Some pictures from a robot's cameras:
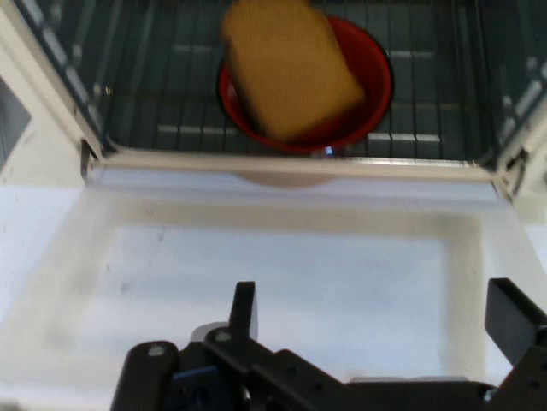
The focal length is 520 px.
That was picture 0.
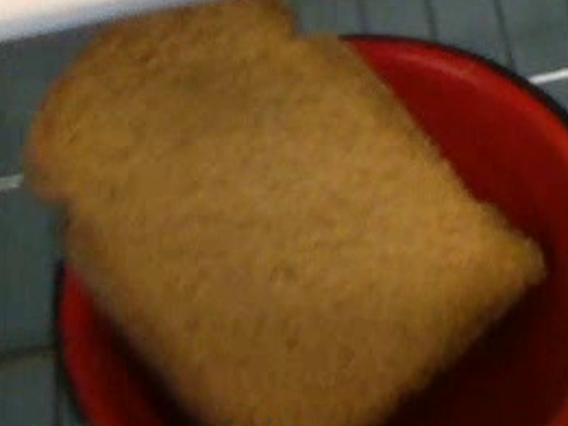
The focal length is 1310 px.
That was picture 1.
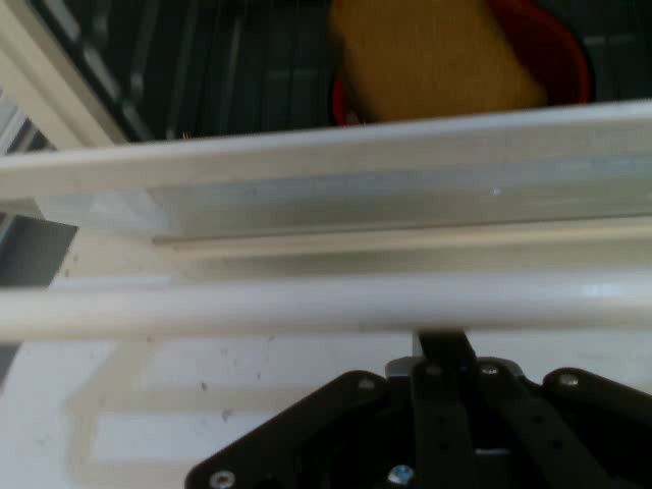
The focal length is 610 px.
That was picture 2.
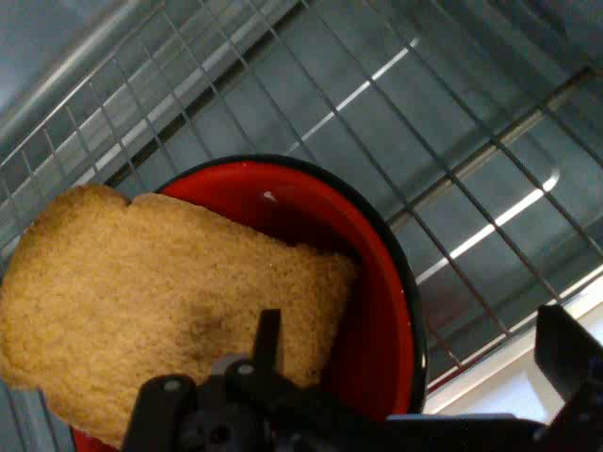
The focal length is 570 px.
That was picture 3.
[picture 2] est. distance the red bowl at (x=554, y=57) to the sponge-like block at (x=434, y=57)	72 millimeters.
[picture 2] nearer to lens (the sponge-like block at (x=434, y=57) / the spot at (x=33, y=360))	The sponge-like block at (x=434, y=57).
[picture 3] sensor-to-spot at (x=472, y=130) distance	294 millimeters.
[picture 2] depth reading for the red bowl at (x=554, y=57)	380 millimeters.
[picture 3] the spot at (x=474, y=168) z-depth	289 millimeters.
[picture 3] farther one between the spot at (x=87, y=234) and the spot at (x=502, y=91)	The spot at (x=502, y=91).
